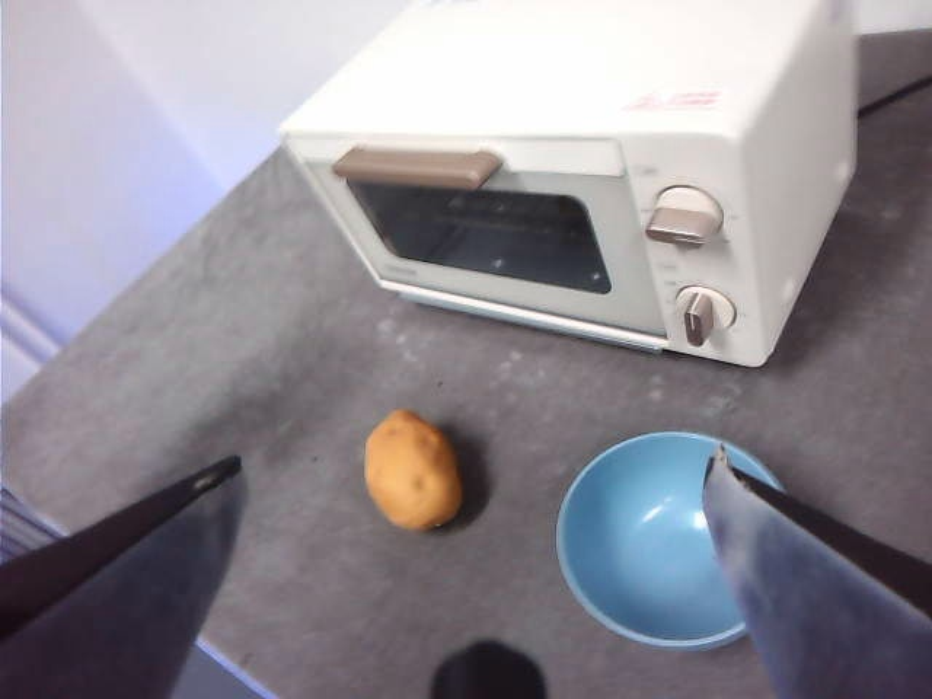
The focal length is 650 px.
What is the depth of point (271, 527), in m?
0.517
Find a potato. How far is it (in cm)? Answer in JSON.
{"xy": [414, 468], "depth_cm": 43.4}
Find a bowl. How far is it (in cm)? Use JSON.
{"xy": [656, 557], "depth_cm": 38.9}
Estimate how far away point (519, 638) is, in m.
0.393
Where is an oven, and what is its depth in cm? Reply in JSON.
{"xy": [584, 175], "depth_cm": 37.4}
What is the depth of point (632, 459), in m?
0.397
